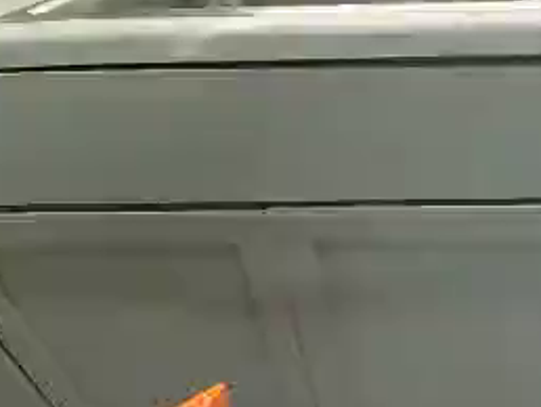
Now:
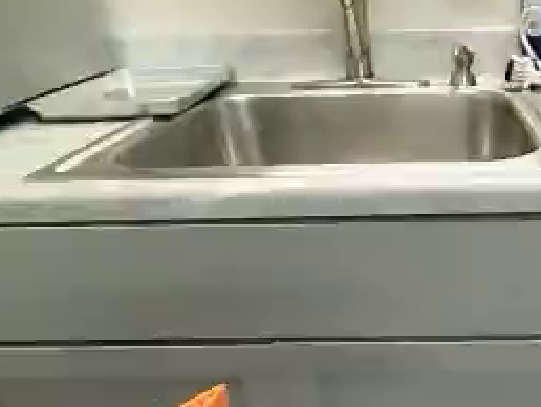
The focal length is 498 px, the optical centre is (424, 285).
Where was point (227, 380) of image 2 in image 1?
[225, 250]
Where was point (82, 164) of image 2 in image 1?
[57, 10]
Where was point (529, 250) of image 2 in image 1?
[535, 102]
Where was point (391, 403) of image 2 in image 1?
[391, 276]
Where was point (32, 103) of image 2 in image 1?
out of view
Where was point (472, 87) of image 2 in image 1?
out of view
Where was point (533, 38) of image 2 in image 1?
out of view
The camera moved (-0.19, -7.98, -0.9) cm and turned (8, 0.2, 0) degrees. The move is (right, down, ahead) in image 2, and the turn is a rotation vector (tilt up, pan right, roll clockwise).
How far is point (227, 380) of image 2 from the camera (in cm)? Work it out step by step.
In image 1: (225, 250)
Lens distortion: small
Corrected for the turn = (225, 250) rotated by (-8, -0.2, 0) degrees = (223, 320)
Parallax in y = 320 - 380 = -60 px
Pixels from centre = 320 - 285 = 35 px
Depth = (focal length * move down - pixels from centre * move ahead) / parallax = (498 * (-7.98) - 35 * (-0.9)) / (-60) = (-3974.04 - (-31.5)) / (-60) = -3942.54 / (-60) = 65.7 cm
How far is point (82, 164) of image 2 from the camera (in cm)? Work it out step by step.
In image 1: (57, 10)
Lens distortion: too large to triangulate
Depth ≈ 56.7 cm
